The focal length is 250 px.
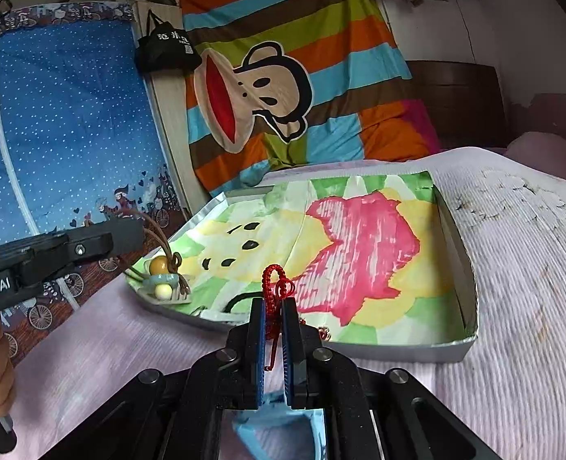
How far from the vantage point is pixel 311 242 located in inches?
12.15

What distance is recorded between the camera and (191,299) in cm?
26.5

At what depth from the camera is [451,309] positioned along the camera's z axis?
6.93 inches

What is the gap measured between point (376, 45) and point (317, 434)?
1569mm

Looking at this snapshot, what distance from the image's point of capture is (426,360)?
142mm

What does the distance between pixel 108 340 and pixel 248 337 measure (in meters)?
0.234

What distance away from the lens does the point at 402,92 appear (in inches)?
42.95

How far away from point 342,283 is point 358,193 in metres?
0.155

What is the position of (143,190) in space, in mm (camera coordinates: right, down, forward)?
(-610, -182, 972)

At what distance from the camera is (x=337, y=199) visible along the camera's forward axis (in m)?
0.352

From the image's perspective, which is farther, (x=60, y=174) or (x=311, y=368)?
(x=60, y=174)

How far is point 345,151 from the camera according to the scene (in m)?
1.099

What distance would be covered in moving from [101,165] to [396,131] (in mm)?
1305

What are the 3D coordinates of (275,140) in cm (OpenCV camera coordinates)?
(-3.7, -46.4, 124.5)

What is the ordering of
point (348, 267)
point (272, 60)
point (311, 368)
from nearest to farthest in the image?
point (311, 368) → point (348, 267) → point (272, 60)

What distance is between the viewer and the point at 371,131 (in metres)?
1.085

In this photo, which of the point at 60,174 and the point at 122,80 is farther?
the point at 122,80

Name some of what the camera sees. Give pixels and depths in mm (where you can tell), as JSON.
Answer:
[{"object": "tray", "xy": [457, 248], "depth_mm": 208}, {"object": "bead cord", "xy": [163, 266]}, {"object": "red cord", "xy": [273, 289]}]
